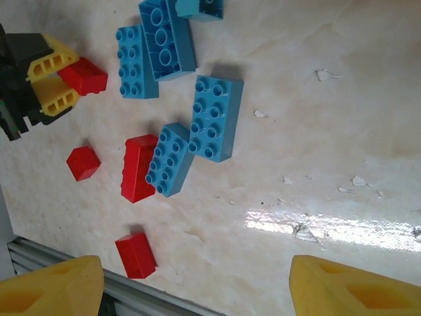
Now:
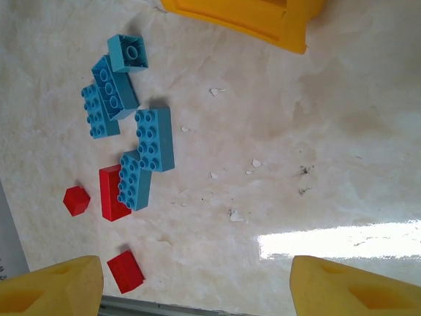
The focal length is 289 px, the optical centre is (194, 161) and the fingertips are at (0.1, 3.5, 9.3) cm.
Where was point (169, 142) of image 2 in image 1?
[233, 125]
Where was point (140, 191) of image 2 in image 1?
[178, 176]
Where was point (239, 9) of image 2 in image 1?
out of view
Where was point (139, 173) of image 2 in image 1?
[183, 156]
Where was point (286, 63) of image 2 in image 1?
out of view
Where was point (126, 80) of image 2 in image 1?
[186, 30]
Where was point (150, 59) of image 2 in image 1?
[230, 8]
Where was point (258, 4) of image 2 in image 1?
out of view
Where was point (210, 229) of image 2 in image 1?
[262, 238]
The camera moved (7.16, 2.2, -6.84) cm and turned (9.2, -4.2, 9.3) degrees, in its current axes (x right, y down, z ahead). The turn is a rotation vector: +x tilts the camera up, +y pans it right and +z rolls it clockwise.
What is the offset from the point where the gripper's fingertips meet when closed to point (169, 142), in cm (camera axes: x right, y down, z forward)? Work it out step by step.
Match in image 1: (233, 125)
Lens distortion: small
Without the rotation = (233, 125) rotated by (-9.2, 4.2, -9.3) degrees = (252, 164)
Parallax in x = 252 − 169 = 83 px
Pixels from centre = 252 − 194 = 58 px
Depth = (focal length × move right − pixels from centre × move ahead) ÷ parallax = (289 × 7.16 − 58 × (-6.84)) ÷ 83 = (2069.24 − (-396.72)) ÷ 83 = 2465.96 ÷ 83 = 29.7 cm
Right of the camera = (x − centre x) × depth ÷ focal length = (169 − 194) × 29.7 ÷ 289 = -2.6 cm
Down from the camera = (y − centre y) × depth ÷ focal length = (142 − 161) × 29.7 ÷ 289 = -2.0 cm
Offset = (right, down, depth) − fingertips = (-2.6, -2.0, 29.7) − (0.1, 3.5, 9.3) = (-2.7, -5.5, 20.4) cm
Is that point where the fingertips would close? no
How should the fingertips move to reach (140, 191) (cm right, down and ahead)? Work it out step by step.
Match in image 1: (178, 176)
Lens distortion: small
Without the rotation = (178, 176) rotated by (-9.2, 4.2, -9.3) degrees = (206, 224)
Parallax in x = 206 − 140 = 66 px
Pixels from centre = 206 − 194 = 12 px
Depth = (focal length × move right − pixels from centre × move ahead) ÷ parallax = (289 × 7.16 − 12 × (-6.84)) ÷ 66 = (2069.24 − (-82.08)) ÷ 66 = 2151.32 ÷ 66 = 32.6 cm
Right of the camera = (x − centre x) × depth ÷ focal length = (140 − 194) × 32.6 ÷ 289 = -6.1 cm
Down from the camera = (y − centre y) × depth ÷ focal length = (191 − 161) × 32.6 ÷ 289 = 3.4 cm
Offset = (right, down, depth) − fingertips = (-6.1, 3.4, 32.6) − (0.1, 3.5, 9.3) = (-6.2, -0.1, 23.3) cm
Is that point where the fingertips would close? no
